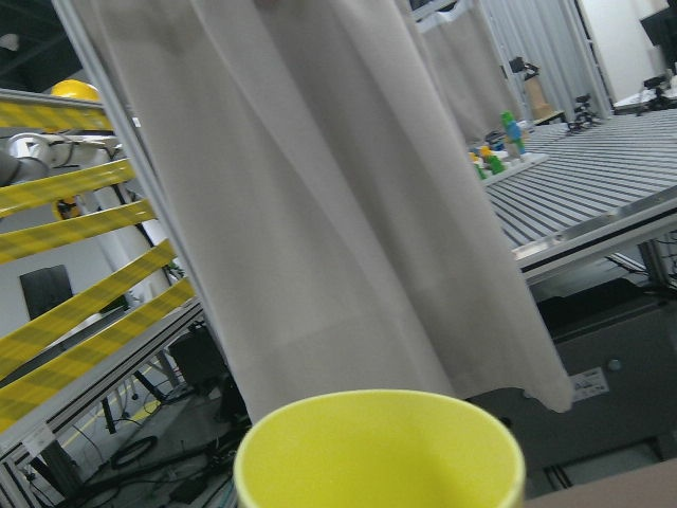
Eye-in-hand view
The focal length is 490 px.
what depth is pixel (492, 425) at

~14.3cm

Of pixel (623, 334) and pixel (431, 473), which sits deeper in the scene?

Pixel (623, 334)

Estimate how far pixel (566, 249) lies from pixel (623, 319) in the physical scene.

~35.5cm

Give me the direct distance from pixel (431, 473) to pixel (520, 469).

~3.9cm

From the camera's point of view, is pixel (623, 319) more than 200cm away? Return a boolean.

False

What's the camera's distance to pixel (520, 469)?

~12.9cm

